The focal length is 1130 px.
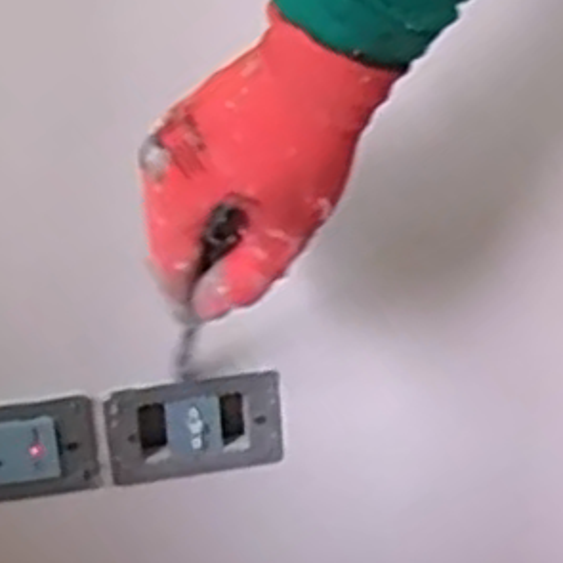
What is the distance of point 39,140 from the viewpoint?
70.0 centimetres

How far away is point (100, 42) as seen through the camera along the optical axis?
2.306ft

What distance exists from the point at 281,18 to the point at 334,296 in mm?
299

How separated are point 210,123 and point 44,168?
0.731 ft

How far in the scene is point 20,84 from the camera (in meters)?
0.69

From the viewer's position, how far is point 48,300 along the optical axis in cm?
72.0

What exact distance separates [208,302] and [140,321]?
0.659ft

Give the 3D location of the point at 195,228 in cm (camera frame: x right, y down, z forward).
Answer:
(-3.8, -2.3, 51.3)

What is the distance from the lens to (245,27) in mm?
738

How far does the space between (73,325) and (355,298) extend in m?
0.19

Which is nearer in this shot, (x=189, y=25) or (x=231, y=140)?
(x=231, y=140)

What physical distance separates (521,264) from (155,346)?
10.45 inches

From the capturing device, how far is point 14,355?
2.360 feet

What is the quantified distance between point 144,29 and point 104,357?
0.20 m

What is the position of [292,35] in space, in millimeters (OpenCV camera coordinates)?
(5, -102, 489)

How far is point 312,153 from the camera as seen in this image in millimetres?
499

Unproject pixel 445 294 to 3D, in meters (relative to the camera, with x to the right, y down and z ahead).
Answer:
(0.116, 0.009, 0.797)

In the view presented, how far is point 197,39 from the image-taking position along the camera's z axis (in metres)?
0.73

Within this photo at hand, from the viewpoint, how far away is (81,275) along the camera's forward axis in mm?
726
